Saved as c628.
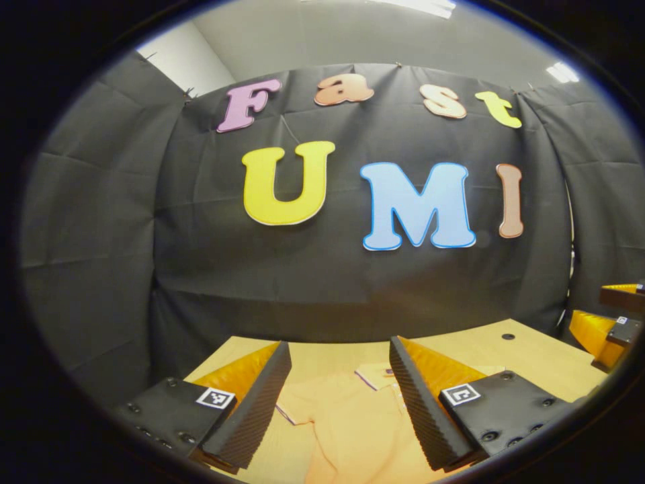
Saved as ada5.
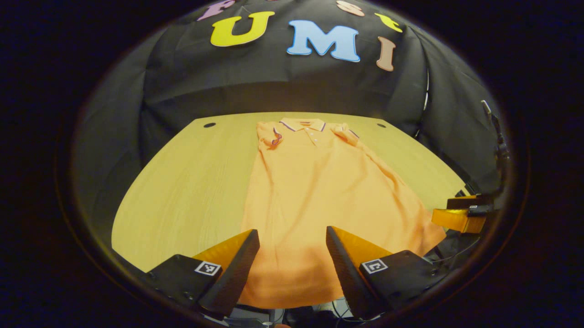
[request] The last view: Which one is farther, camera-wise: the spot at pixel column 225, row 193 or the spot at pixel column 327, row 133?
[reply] the spot at pixel column 327, row 133
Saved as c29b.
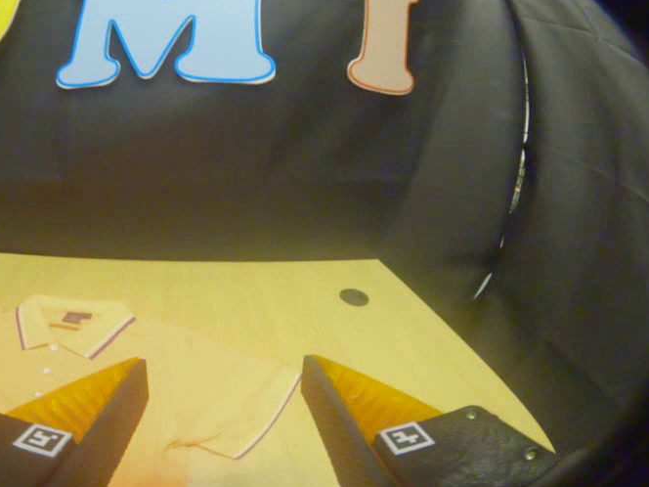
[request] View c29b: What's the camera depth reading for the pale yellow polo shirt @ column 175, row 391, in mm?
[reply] about 283 millimetres
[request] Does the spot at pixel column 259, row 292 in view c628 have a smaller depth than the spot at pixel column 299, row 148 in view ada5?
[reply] no
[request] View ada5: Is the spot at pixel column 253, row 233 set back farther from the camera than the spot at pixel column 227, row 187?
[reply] no
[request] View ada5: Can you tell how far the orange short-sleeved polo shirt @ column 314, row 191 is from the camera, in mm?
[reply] about 276 millimetres
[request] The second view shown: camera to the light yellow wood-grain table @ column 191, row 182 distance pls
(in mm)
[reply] about 282 millimetres
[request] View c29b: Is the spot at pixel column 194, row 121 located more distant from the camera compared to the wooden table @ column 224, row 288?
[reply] no
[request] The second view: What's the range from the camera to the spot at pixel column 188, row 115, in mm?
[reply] about 656 millimetres
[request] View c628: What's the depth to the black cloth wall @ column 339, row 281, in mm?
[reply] about 735 millimetres
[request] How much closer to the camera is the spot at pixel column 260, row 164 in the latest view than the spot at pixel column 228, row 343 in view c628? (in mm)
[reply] 191 millimetres
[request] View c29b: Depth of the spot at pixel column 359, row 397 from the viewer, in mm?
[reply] about 112 millimetres
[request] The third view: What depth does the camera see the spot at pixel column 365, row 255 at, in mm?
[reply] about 703 millimetres
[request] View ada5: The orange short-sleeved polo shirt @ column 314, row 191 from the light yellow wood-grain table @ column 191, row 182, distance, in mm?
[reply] about 277 millimetres
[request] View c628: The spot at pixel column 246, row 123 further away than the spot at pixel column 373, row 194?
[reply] yes
